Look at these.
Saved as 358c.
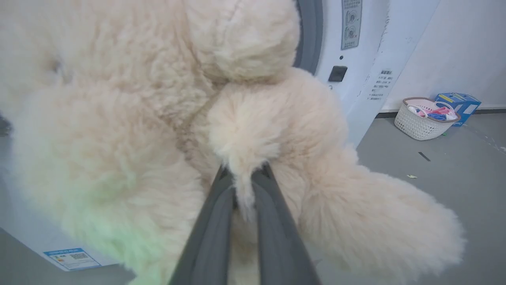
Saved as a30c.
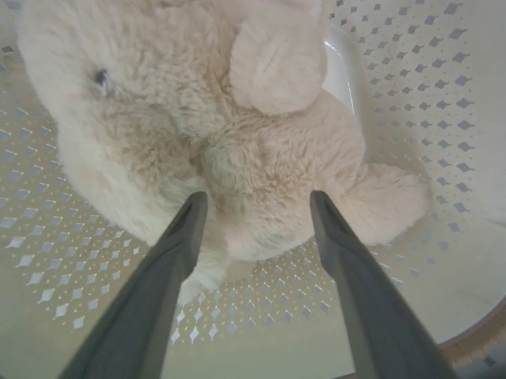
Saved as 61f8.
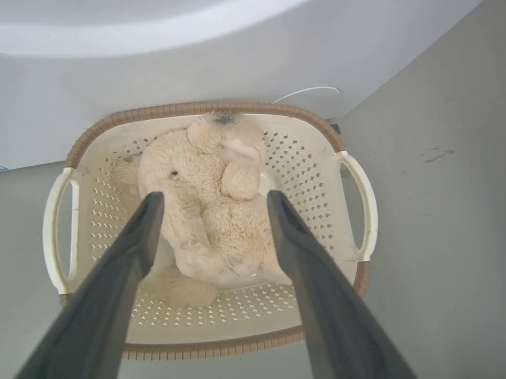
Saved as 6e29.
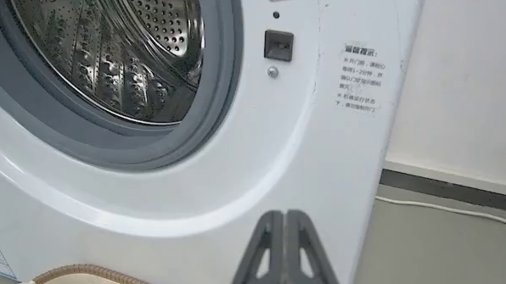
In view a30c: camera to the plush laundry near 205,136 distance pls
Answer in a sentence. It's 12.7 cm away.
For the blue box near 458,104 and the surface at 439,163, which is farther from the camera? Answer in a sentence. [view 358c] The blue box near 458,104 is more distant.
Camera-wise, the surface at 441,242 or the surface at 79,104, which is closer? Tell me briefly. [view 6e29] Looks like the surface at 79,104.
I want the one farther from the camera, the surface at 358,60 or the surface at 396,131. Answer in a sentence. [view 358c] I'd go with the surface at 396,131.
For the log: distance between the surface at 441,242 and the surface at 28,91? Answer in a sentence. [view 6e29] The distance is about 75.1 cm.
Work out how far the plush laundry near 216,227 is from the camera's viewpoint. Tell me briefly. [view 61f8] 28.7 cm, roughly.
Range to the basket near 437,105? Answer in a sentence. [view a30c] It's 15.3 cm away.
